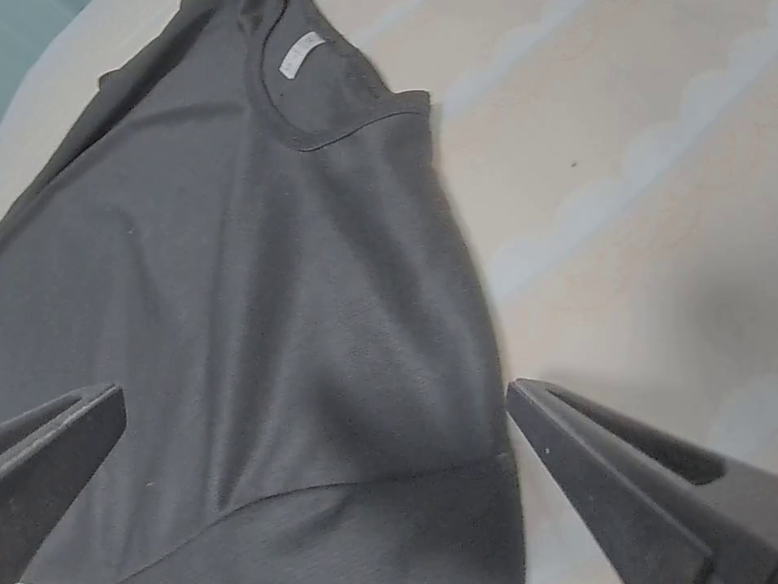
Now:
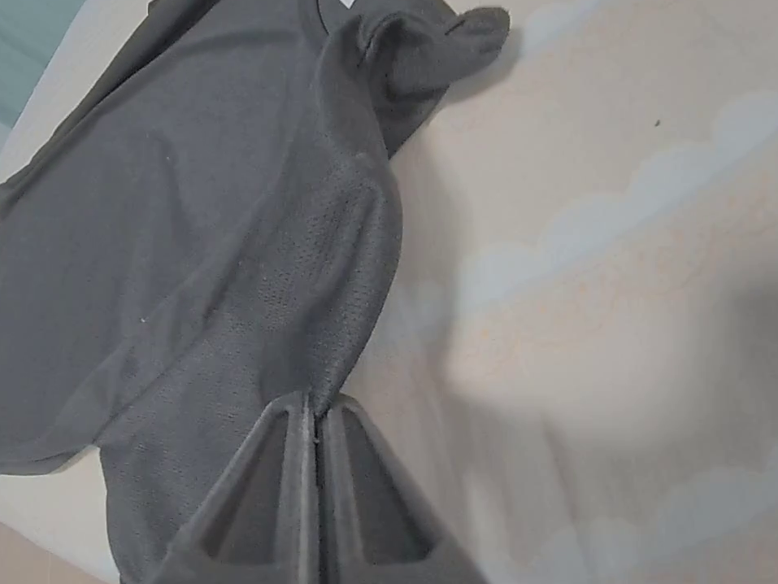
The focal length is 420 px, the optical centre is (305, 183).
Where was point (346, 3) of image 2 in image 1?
[288, 75]
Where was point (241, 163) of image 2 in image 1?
[206, 233]
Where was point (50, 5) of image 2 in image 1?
out of view
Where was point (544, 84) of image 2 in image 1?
[472, 140]
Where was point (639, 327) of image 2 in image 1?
[575, 341]
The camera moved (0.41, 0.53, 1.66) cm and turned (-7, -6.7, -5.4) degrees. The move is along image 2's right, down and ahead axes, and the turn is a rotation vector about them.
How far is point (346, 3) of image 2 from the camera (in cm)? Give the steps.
Same point in image 1: (288, 75)
Lens distortion: too large to triangulate
Estimated depth ≈ 21.9 cm
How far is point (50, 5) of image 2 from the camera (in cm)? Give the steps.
Same point in image 1: out of view, so can't triangulate
Estimated depth ≈ 167.7 cm
